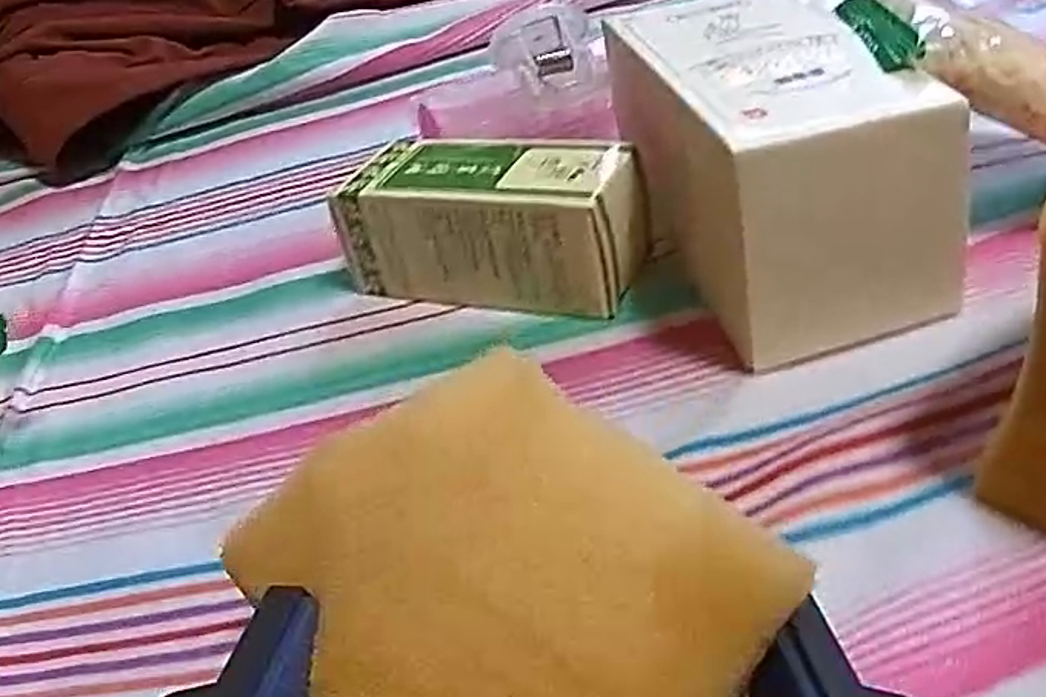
Input: Determine the physical width of the green carton near x=496, y=225.
Output: 4.0 centimeters
Input: What is the true length of the green carton near x=496, y=225, not its size in pixels?
Output: 7.6 centimeters
Input: Farther one, the cream box near x=785, y=186 or the yellow sponge near x=525, y=631?
Output: The cream box
Input: what's the real distance the cream box near x=785, y=186 to the green carton near x=496, y=225
Output: 7.0 centimeters
Input: Distance of the green carton near x=496, y=225 from the lens?
Output: 21.0 centimeters
